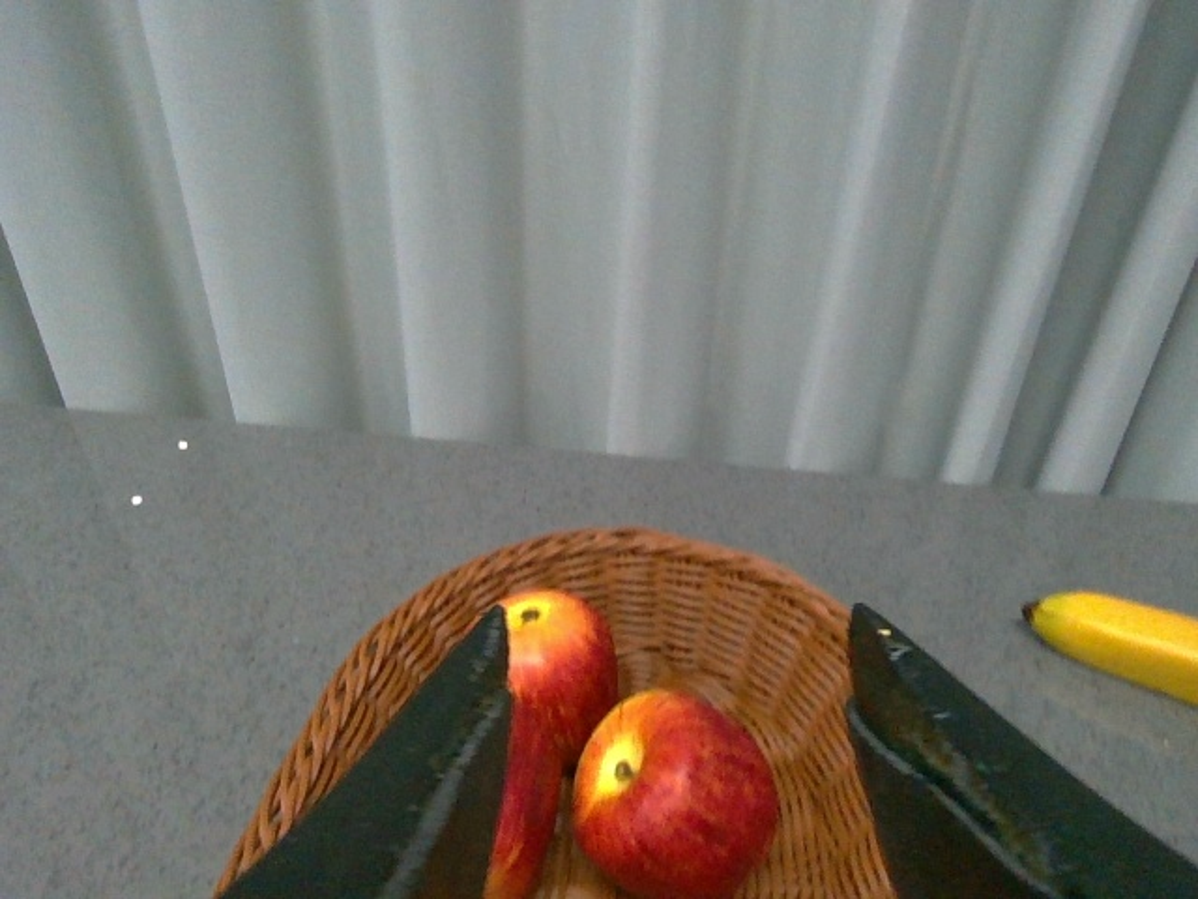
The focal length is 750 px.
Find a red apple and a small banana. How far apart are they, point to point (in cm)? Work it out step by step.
Red apple: at (558, 637), depth ≈ 29.6 cm
Small banana: at (1146, 645), depth ≈ 37.9 cm
Gap in the image plane ≈ 29.8 cm
Depth gap = 37.9 - 29.6 = 8.3 cm
Distance = sqrt(gap in the image plane^2 + depth gap^2) = sqrt(29.8^2 + 8.3^2) = 30.9 cm
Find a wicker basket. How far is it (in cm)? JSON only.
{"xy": [708, 618], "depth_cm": 36.5}
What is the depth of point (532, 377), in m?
0.61
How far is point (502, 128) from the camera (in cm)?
50.4
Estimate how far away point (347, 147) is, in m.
0.53
